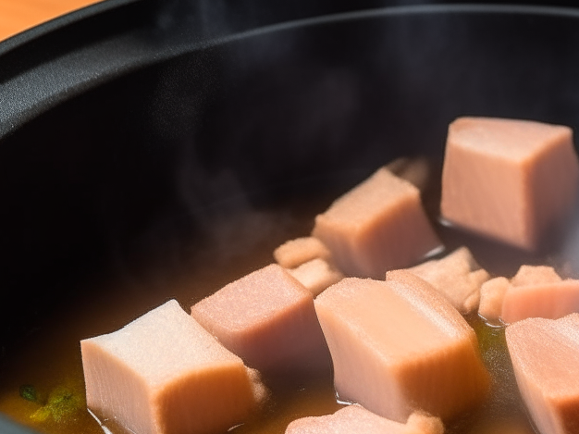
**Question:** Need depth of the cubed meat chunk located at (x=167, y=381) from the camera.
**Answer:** 37.9 cm

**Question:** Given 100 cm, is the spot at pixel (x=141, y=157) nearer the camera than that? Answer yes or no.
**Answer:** yes

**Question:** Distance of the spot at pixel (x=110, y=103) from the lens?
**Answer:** 43.4 cm

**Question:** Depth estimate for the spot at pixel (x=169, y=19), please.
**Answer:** 44.9 cm

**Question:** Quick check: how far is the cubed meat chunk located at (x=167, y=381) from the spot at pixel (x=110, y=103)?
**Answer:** 9.4 cm

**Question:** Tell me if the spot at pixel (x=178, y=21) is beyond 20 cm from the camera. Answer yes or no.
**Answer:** yes

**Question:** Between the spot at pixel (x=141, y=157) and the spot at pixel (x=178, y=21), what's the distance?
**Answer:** 3.9 cm

